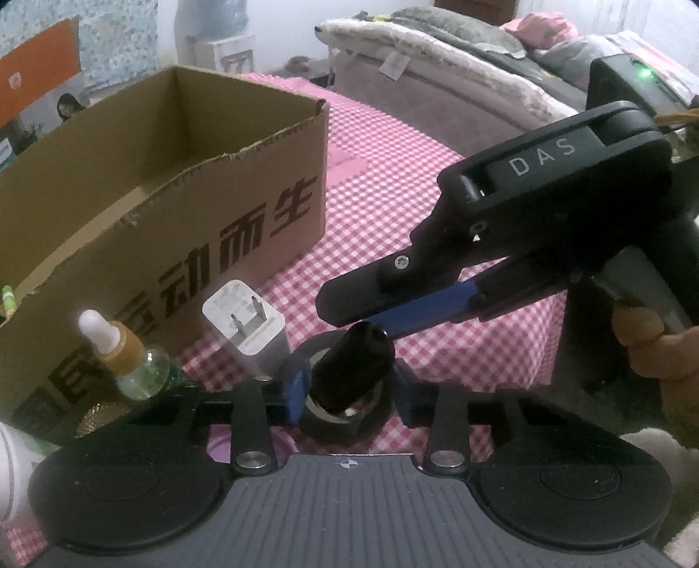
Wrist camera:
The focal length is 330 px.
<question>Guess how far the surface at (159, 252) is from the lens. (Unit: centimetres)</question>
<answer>Roughly 13.3 centimetres.</answer>
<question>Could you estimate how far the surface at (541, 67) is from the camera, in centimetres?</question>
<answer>The camera is 72.4 centimetres from the surface at (541, 67).</answer>
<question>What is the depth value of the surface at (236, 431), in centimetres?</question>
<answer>Somewhere near 7.1 centimetres.</answer>
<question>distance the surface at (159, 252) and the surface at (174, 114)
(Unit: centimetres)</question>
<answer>approx 23.3 centimetres</answer>
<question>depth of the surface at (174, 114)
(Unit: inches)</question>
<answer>Roughly 10.6 inches from the viewpoint.</answer>
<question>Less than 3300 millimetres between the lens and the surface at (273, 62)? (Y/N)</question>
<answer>Y.</answer>
